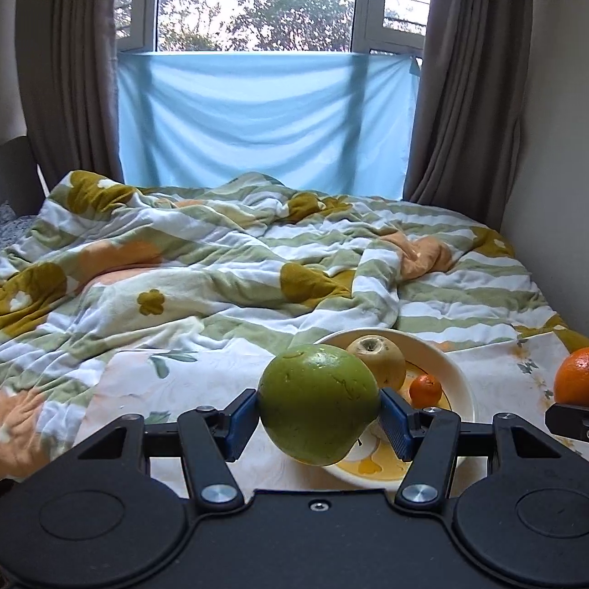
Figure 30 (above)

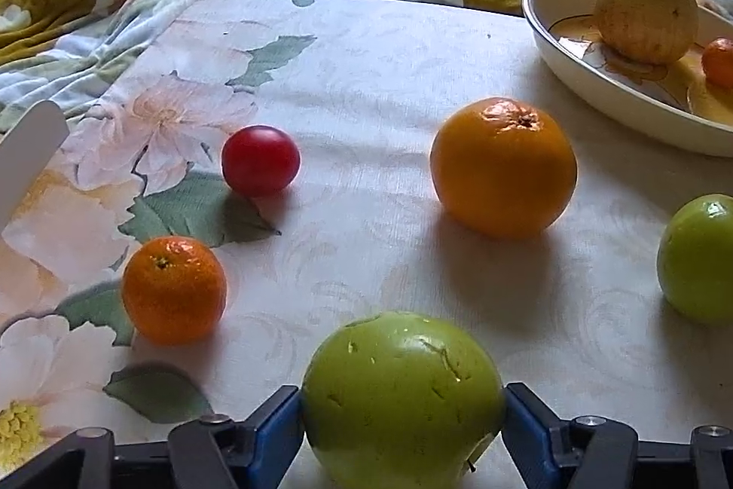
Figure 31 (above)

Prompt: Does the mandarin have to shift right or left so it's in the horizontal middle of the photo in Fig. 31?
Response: right

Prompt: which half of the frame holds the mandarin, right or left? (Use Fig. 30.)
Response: right

